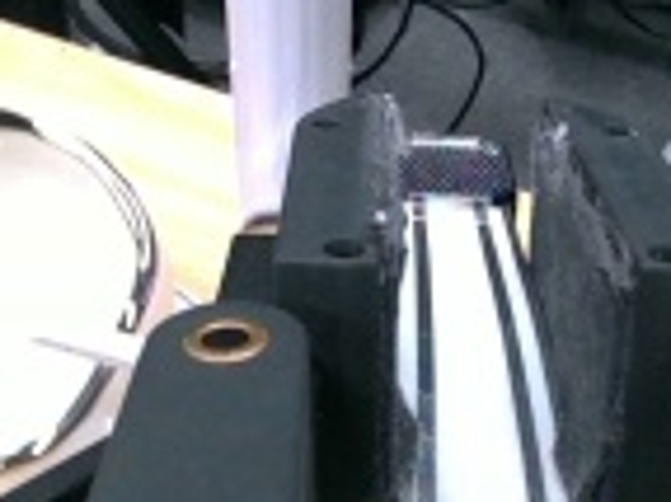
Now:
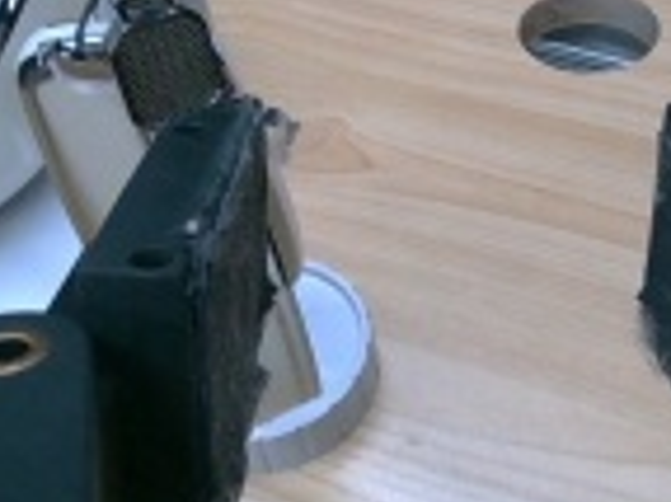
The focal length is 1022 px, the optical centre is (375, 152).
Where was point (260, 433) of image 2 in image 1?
out of view
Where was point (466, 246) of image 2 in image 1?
out of view
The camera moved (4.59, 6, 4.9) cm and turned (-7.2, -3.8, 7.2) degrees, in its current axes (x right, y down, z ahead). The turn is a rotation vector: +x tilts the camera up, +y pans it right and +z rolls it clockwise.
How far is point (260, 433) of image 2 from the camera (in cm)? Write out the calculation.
Same point in image 1: out of view, so can't triangulate
Depth ≈ 24.6 cm
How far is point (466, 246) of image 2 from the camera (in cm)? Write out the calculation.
Same point in image 1: out of view, so can't triangulate
Depth ≈ 29.9 cm
